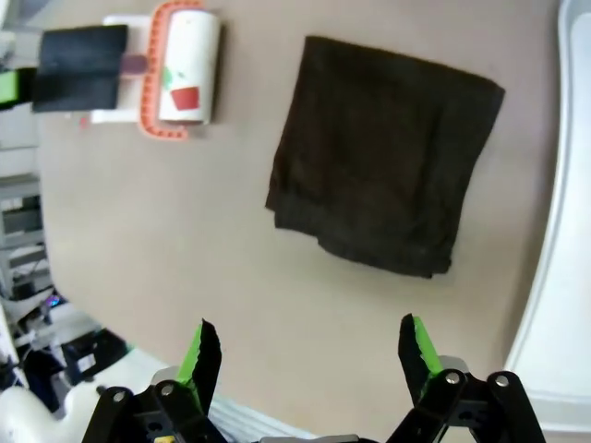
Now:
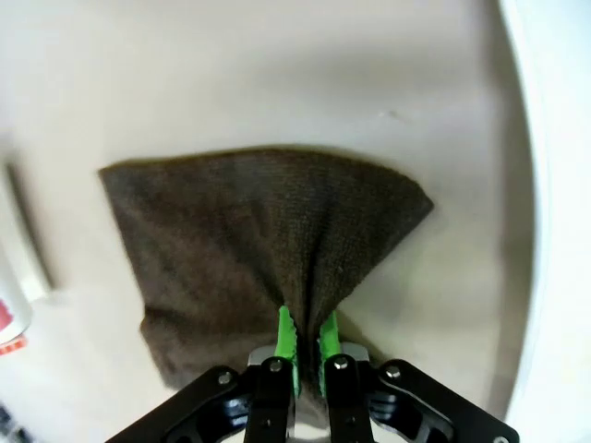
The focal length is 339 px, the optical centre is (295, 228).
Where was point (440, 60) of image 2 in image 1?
[524, 46]
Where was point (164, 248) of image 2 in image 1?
[340, 93]
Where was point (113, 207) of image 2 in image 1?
[307, 65]
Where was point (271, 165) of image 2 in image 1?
[424, 66]
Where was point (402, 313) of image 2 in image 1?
[473, 187]
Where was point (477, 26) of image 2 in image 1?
[548, 36]
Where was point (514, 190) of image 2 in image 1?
[555, 129]
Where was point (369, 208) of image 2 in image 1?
[473, 99]
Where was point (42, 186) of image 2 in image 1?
[246, 42]
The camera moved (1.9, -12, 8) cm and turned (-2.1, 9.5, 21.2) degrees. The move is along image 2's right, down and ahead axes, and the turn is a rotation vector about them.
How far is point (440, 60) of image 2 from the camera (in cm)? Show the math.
Same point in image 1: (524, 46)
Lens distortion: too large to triangulate
Depth ≈ 11.8 cm
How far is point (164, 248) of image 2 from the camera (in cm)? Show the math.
Same point in image 1: (340, 93)
Lens distortion: too large to triangulate
Depth ≈ 15.9 cm
